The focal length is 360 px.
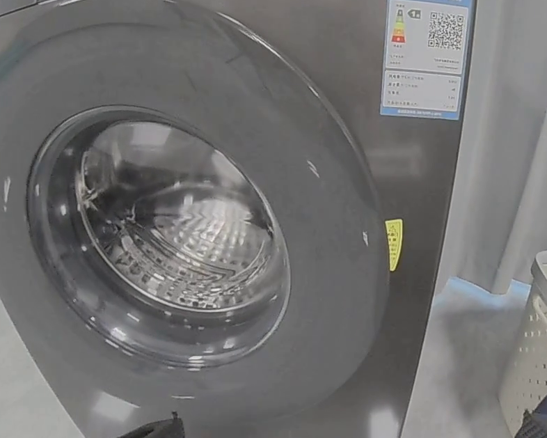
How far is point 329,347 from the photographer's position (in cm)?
33.9

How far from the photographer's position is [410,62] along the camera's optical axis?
10.12 inches

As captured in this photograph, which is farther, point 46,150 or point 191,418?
point 191,418

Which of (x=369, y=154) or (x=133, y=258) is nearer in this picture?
(x=369, y=154)

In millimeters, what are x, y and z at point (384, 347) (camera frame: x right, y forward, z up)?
(124, 386, -148)

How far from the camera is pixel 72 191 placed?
437 mm

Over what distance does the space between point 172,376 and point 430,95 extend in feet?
1.43

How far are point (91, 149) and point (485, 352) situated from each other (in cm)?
90.7

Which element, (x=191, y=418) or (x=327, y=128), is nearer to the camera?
(x=327, y=128)

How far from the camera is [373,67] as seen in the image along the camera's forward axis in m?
0.27

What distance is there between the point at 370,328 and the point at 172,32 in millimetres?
294

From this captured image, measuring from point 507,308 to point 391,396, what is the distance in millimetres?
706

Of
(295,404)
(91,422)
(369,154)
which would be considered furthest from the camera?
(91,422)

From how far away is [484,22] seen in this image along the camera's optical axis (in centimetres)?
66.8

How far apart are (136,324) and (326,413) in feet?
0.93

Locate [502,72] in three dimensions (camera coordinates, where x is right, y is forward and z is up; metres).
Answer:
(0.546, 0.742, 0.374)

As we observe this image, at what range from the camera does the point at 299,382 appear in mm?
369

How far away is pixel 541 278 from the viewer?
1.543 ft

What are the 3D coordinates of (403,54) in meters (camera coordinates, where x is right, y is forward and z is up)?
(0.097, 0.256, 0.129)

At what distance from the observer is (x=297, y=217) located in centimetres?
29.9

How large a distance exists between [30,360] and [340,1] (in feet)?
3.53

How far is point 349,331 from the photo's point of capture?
1.061ft

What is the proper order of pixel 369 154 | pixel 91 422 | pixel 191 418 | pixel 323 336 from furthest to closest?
1. pixel 91 422
2. pixel 191 418
3. pixel 323 336
4. pixel 369 154
